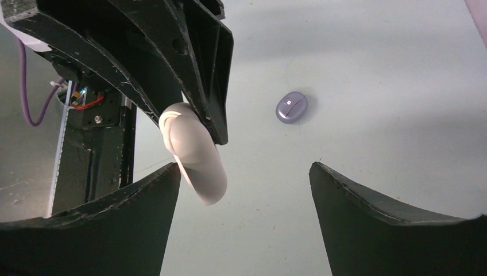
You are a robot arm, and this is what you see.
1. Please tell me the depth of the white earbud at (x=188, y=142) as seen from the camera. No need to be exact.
14 centimetres
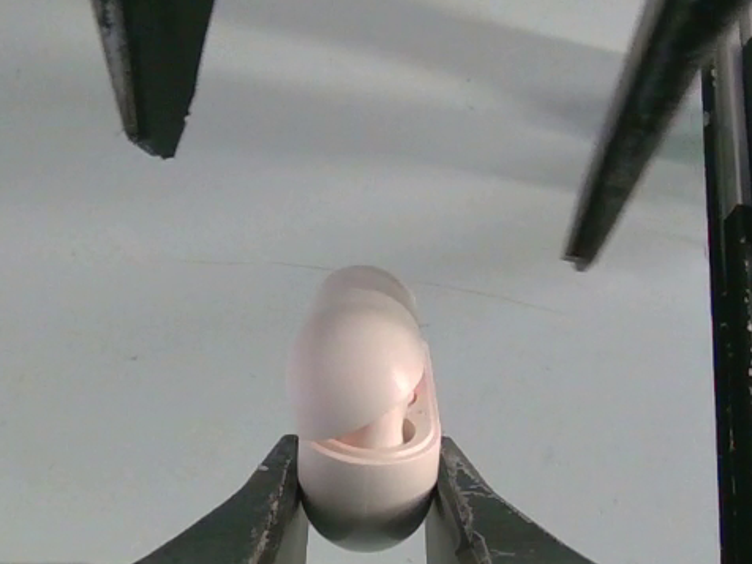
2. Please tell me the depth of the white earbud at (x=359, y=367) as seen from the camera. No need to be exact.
11 centimetres
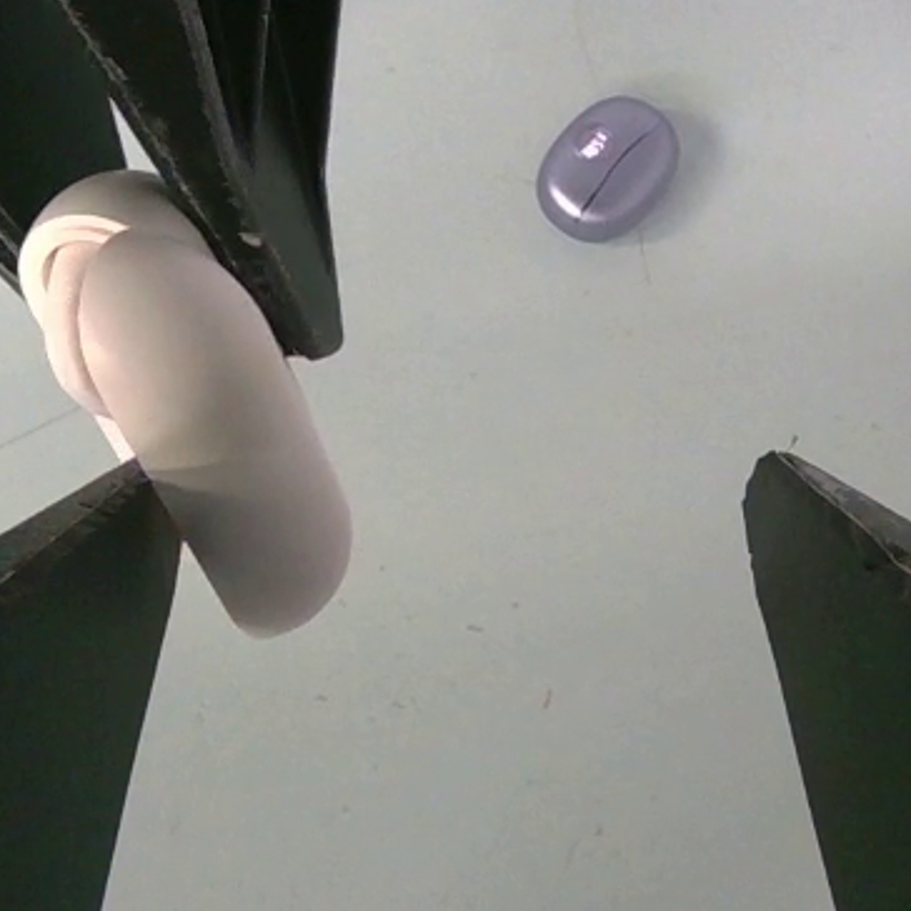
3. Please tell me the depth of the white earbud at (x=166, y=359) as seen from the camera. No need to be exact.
13 centimetres
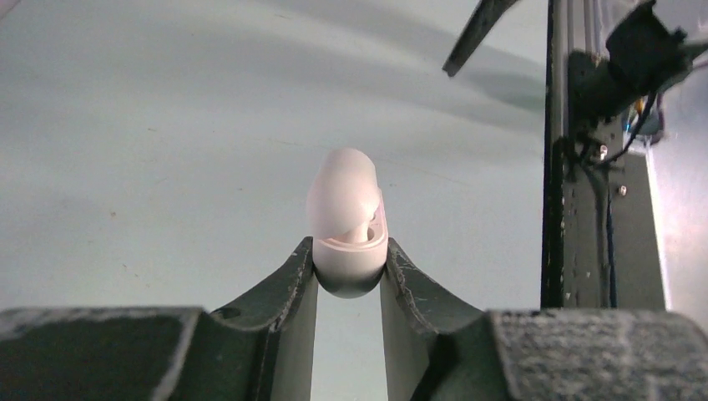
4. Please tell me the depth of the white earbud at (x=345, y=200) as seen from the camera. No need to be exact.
11 centimetres
